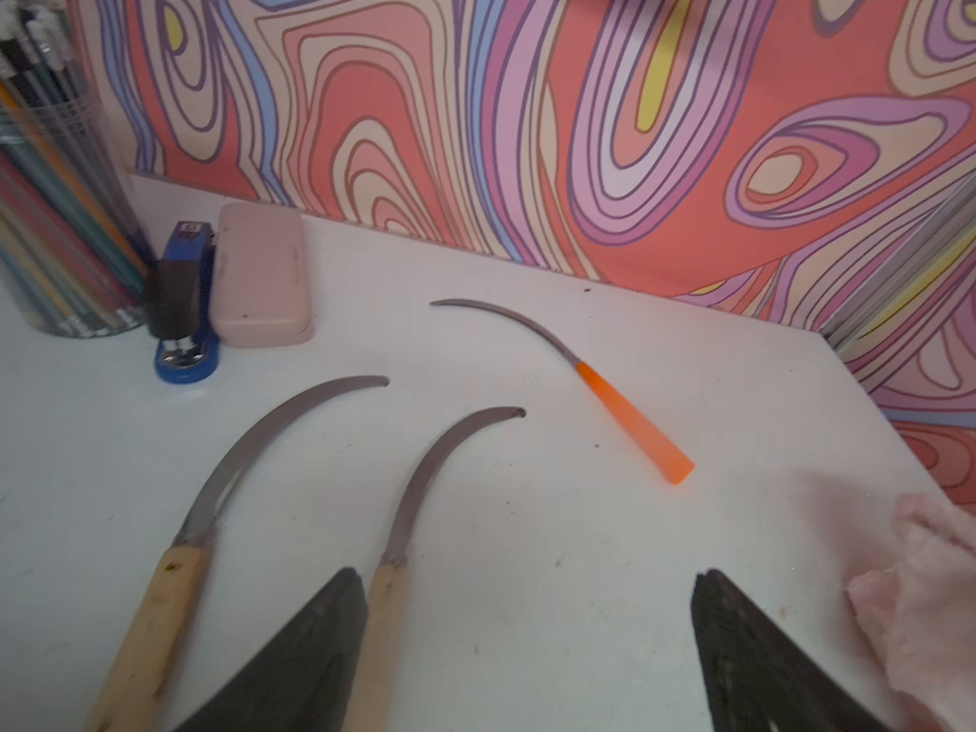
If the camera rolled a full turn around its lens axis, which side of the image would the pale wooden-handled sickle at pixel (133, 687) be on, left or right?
left

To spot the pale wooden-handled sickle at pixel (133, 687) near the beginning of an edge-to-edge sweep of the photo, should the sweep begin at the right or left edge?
left

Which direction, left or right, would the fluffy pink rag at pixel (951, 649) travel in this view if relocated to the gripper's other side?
left

